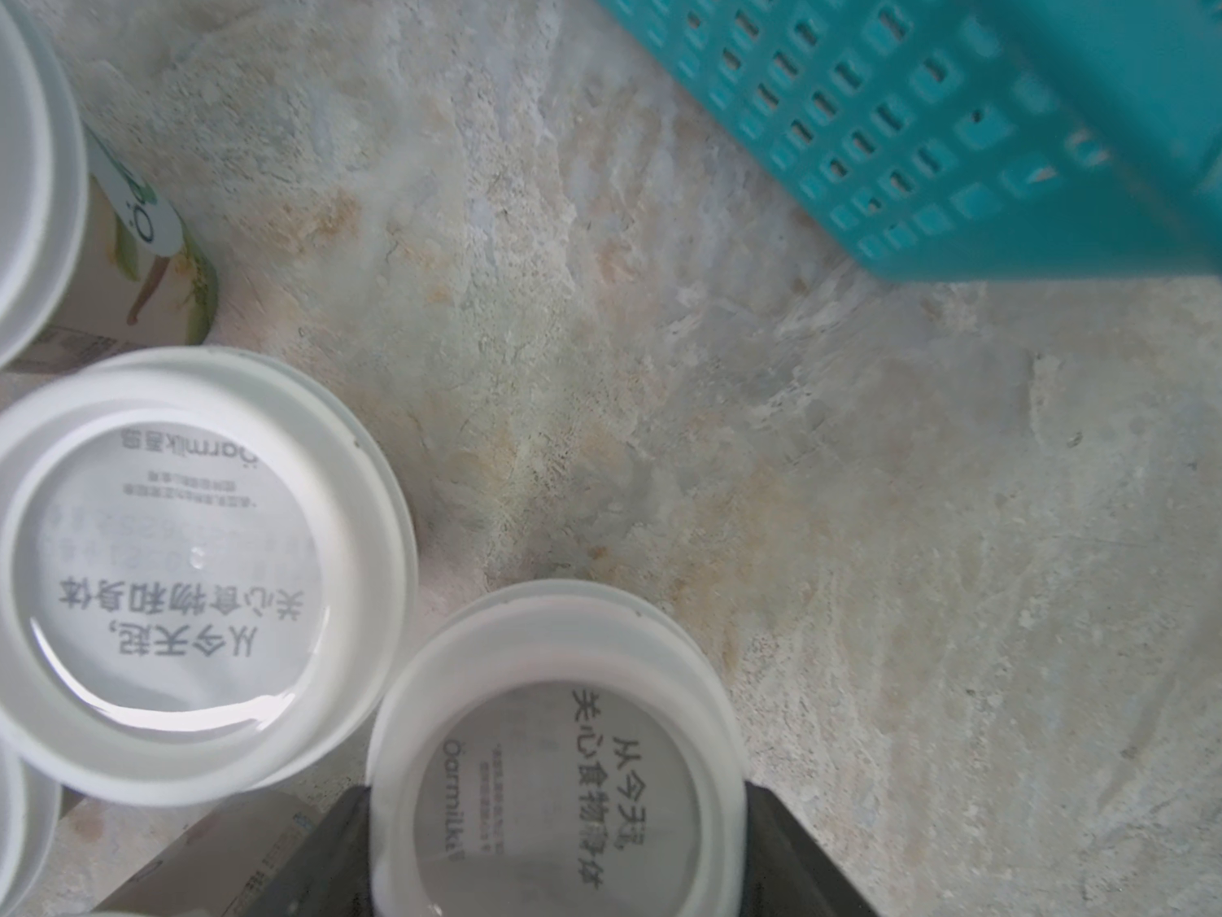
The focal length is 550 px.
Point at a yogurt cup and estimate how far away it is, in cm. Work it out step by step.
Pixel: (543, 835)
Edges: (367, 768), (745, 768)
Size in pixels = 745 - 367 = 378 px
Physical size ≈ 6.3 cm
Depth = focal length * physical size / size in pixels = 550 * 6.3 / 378 = 9.2 cm
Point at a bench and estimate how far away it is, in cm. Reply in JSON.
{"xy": [896, 574], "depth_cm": 16.9}
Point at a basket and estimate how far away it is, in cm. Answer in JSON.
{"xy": [980, 149], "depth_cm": 8.8}
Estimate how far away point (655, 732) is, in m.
0.093
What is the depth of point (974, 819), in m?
0.175
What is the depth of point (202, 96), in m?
0.156
